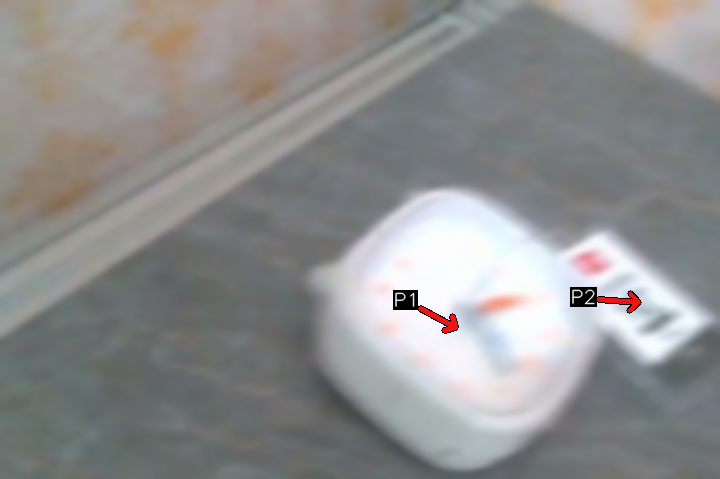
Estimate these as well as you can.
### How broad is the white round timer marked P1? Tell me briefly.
Around 94 millimeters across.

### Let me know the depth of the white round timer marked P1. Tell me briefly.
Maybe 271 millimeters.

